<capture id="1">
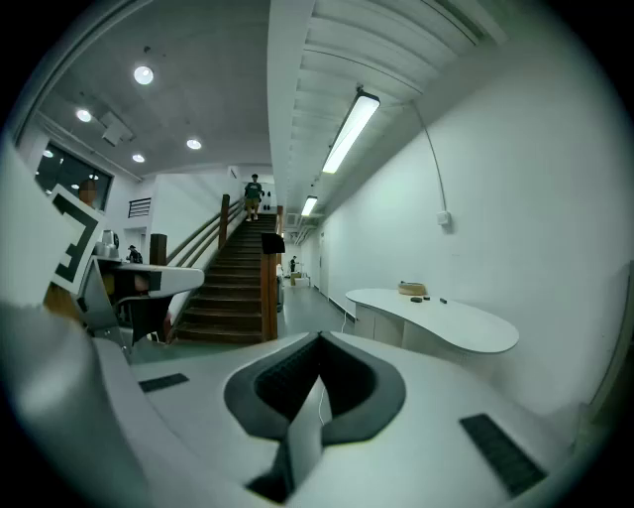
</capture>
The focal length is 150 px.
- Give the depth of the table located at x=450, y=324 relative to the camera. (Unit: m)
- 0.51m
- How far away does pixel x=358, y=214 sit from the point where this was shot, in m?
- 2.34m
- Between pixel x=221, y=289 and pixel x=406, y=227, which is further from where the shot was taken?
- pixel x=221, y=289
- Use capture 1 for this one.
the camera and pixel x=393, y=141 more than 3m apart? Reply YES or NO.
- NO
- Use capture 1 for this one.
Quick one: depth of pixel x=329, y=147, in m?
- 1.90m
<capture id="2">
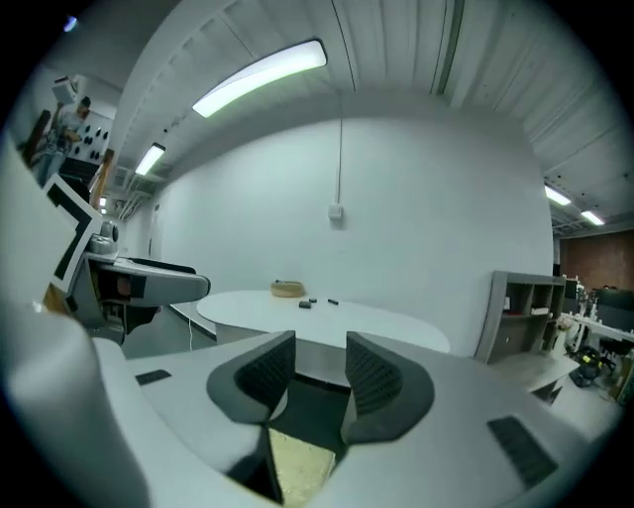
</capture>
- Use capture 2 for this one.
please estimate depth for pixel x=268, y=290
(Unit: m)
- 1.12m
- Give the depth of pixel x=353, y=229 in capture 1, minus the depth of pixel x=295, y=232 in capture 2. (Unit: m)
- 1.47m
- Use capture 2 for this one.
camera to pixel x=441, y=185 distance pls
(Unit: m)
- 0.76m
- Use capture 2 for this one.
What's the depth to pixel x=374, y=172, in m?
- 0.90m
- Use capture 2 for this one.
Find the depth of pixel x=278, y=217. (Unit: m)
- 1.11m
